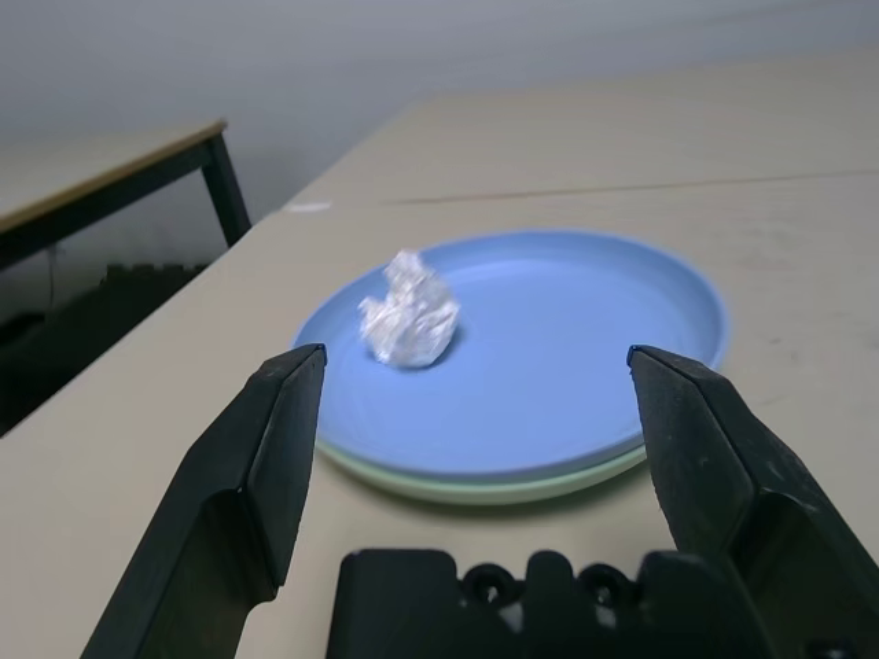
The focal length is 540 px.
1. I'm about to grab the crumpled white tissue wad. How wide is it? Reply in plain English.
roughly 2.0 in
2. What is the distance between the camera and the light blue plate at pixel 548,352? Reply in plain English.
Approximately 10.3 in.
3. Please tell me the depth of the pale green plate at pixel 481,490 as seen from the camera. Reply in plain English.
Approximately 7.0 in.
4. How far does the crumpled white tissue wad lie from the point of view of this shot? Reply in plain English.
Approximately 10.2 in.
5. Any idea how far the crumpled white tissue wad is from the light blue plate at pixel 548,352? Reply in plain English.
Roughly 2.8 in.
